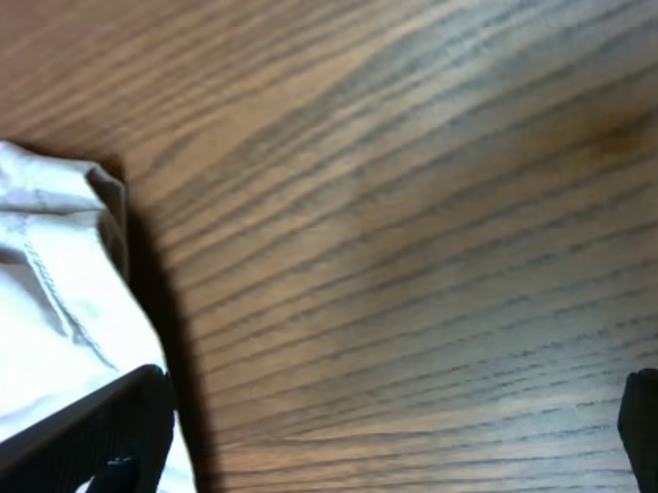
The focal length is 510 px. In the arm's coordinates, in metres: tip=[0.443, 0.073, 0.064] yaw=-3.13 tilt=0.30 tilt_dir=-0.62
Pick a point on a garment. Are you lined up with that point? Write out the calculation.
Garment: pixel (25, 328)
Spot straight below the gripper: (453, 263)
Offset right in the picture ≈ -0.172 m
Offset up in the picture ≈ -0.042 m
Picture right, in the arm's axes = (cos(yaw), sin(yaw)) = (cos(-3.13), sin(-3.13)) = (-1.000, -0.012)
Picture up, in the arm's axes = (-sin(yaw), cos(yaw)) = (0.012, -1.000)
Move = offset right × picture right + offset up × picture up = -0.172 × (-1.000, -0.012) + (-0.042) × (0.012, -1.000) = (0.171, 0.044) m
Goal = tip + move = (0.443, 0.073) + (0.171, 0.044) = (0.614, 0.117) m
Distance to move = √(0.171² + 0.044²) = 0.177 m
Lined up (within 0.02 m)? 0.177 ≥ 0.02, so no
